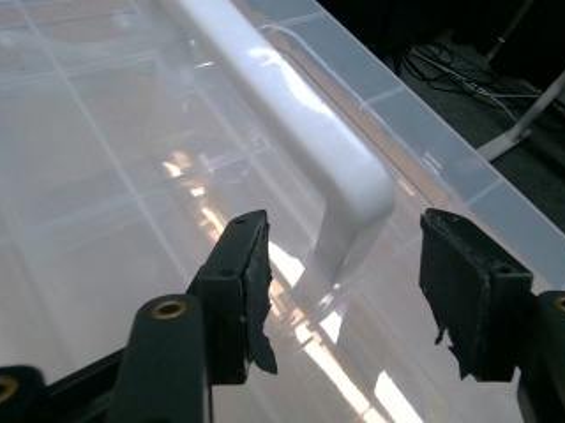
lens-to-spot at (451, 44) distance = 1.82 meters
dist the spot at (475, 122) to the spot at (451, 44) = 0.53 meters
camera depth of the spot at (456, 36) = 1.87 meters
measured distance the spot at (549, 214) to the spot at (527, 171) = 0.19 meters
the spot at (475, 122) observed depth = 1.54 meters
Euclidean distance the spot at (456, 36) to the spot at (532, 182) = 0.91 meters
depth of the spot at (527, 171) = 1.44 meters
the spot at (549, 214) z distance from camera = 1.34 meters
